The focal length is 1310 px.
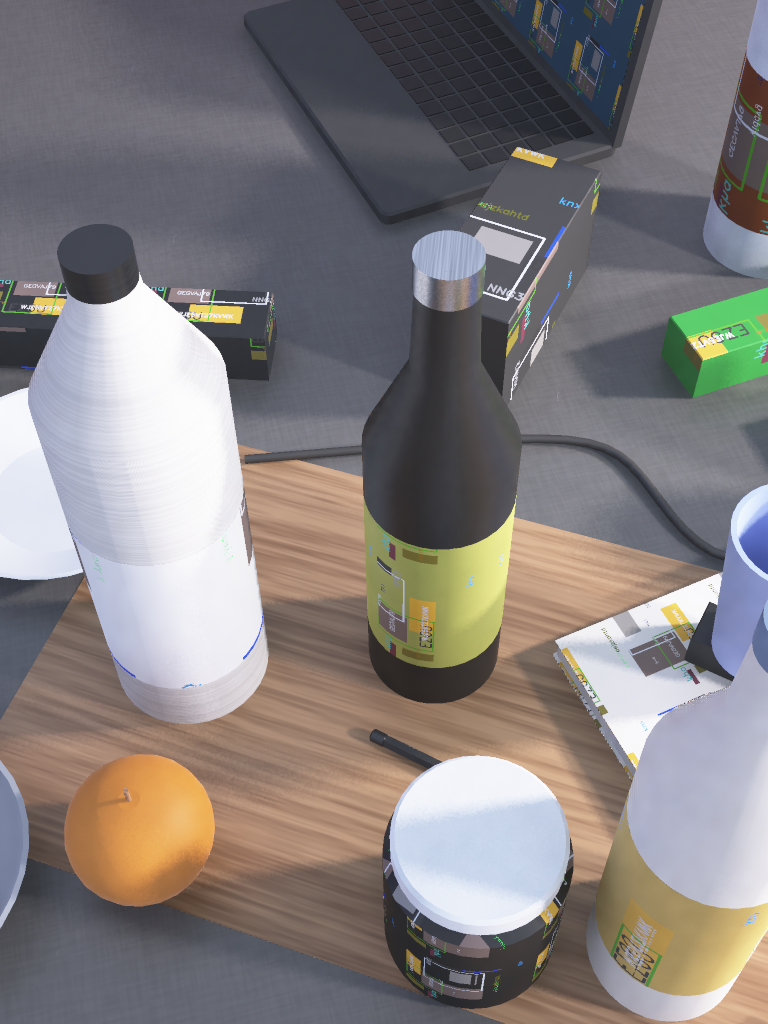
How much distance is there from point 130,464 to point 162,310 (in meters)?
0.07

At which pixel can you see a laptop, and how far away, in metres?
[456, 86], 1.081 metres

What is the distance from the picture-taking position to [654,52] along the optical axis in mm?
1131

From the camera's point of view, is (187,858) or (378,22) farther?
(378,22)

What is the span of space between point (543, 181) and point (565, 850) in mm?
488

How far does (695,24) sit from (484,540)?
725 mm

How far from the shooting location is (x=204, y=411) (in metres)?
0.56

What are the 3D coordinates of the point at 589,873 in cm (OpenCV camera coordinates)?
(10.7, 18.9, 68.3)

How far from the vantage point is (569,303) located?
0.94 m

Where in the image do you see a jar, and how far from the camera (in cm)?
(475, 880), 56.6 cm

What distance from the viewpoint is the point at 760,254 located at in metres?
0.94

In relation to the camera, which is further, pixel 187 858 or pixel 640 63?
pixel 640 63

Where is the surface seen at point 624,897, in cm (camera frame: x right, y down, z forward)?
(10.5, 16.8, 56.8)

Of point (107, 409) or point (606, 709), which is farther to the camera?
point (606, 709)

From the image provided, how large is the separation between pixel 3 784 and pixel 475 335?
0.35 m

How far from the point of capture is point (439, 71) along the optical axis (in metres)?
1.10

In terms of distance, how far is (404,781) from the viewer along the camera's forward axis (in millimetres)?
715

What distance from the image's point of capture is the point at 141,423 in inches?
21.59

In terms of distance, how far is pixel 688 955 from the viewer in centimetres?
56.4
